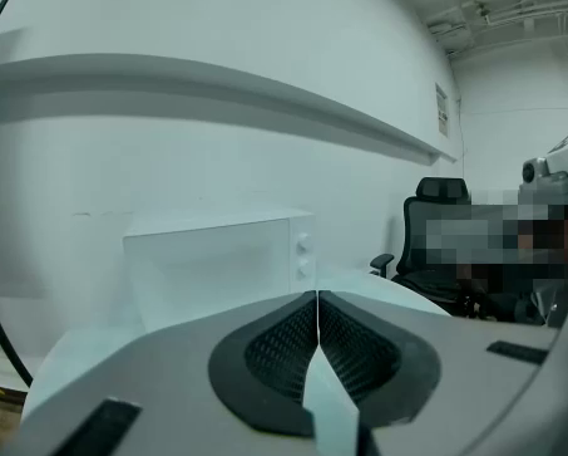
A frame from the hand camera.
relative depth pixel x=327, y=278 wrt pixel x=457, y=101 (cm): -90.1
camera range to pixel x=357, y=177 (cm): 108.8
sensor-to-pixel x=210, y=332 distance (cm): 7.5
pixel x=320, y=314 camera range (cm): 10.6
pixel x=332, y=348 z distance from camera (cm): 9.7
